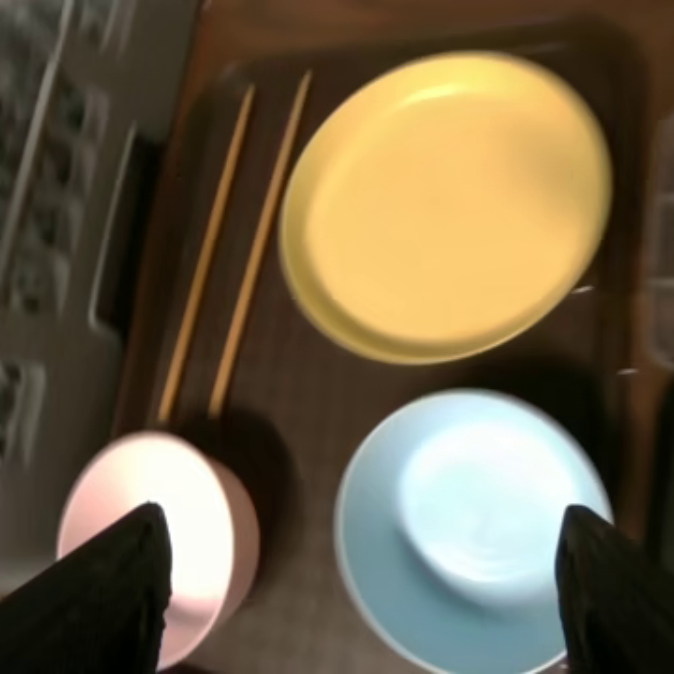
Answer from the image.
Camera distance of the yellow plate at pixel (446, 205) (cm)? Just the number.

35.1

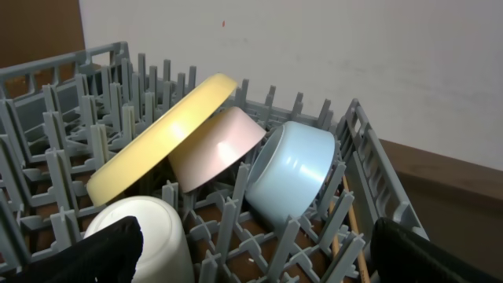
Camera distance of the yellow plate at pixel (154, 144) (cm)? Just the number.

18.4

